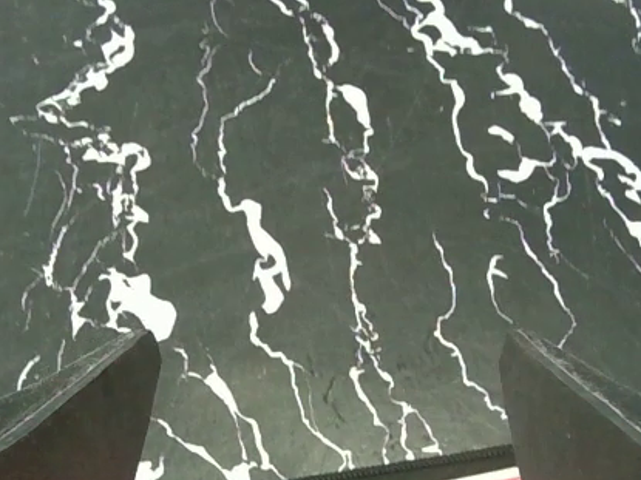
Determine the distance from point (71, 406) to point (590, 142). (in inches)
Around 9.3 inches.
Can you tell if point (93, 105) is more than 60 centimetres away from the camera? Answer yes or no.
No.
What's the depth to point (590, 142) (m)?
Around 0.274 metres.
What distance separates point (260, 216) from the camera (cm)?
Around 27.2 centimetres.
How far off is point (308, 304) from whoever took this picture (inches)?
Around 9.8 inches.
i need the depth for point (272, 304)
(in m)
Around 0.251 metres.
